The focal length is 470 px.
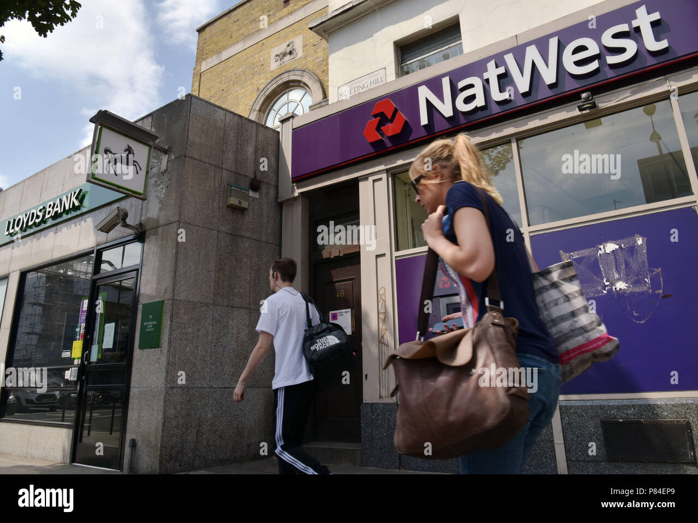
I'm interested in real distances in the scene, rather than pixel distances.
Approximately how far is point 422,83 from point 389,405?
4.33 m

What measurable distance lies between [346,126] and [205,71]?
9.05m

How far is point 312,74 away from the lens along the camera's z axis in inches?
444

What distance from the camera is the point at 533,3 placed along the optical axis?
21.0ft

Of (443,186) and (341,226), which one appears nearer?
(443,186)

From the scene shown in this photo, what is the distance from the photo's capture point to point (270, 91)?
12.2m

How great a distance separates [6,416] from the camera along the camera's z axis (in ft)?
28.5

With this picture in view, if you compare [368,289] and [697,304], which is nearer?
[697,304]

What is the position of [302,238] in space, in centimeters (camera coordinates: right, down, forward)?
(-74, -37, 751)

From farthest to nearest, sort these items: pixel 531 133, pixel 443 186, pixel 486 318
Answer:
pixel 531 133, pixel 443 186, pixel 486 318

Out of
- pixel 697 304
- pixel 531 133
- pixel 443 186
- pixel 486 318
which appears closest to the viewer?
pixel 486 318

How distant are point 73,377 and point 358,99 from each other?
6.21 metres

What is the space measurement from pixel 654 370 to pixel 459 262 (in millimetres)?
4013

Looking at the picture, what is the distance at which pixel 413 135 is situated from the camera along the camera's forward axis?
6.43 m

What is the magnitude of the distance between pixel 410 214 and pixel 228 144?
121 inches

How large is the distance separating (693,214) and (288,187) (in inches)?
214

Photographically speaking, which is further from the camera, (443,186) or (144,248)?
(144,248)

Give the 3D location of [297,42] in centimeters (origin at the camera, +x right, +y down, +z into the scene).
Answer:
(-130, -554, 1191)

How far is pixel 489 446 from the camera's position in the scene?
1.48 metres

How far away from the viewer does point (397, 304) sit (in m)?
6.22

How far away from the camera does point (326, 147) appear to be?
729cm

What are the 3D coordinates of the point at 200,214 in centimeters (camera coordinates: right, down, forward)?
(-210, -67, 666)

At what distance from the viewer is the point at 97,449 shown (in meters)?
6.53
